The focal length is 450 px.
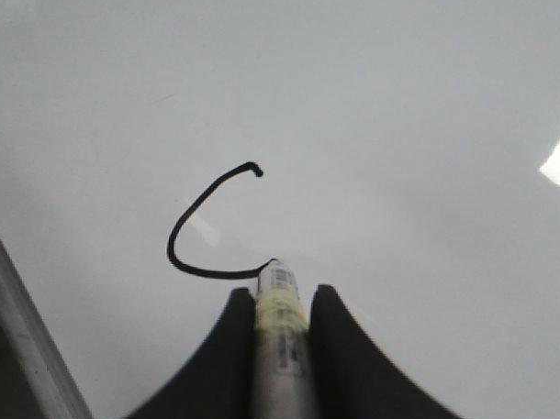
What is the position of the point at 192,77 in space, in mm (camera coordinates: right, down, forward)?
(-50, -76, 257)

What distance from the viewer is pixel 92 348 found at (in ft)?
0.709

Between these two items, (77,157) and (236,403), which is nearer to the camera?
(236,403)

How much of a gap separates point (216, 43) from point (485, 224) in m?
0.176

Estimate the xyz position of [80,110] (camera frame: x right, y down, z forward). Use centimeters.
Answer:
(-11.7, -5.8, 26.7)

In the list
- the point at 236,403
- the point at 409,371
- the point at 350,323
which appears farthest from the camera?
the point at 409,371

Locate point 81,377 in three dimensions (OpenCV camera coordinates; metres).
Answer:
(-0.092, 0.077, 0.212)

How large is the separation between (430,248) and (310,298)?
0.058 metres

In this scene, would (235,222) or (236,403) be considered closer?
(236,403)

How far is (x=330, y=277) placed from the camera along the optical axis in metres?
0.205

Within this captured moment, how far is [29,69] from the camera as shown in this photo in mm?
284

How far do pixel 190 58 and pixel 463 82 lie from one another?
0.151 metres

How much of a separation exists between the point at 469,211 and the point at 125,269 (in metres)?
0.167

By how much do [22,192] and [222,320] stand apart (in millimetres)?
204

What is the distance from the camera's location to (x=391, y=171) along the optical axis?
0.711ft

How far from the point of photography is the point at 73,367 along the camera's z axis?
0.702 feet

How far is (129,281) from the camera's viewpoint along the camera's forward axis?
22.3cm

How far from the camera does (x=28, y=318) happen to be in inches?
9.07

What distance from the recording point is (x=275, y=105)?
0.240 metres

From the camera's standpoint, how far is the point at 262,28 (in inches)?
10.24

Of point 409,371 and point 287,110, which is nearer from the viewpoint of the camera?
point 409,371

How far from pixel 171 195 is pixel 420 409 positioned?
18.9 centimetres

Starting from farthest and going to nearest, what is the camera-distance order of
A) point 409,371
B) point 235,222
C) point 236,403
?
point 235,222 → point 409,371 → point 236,403
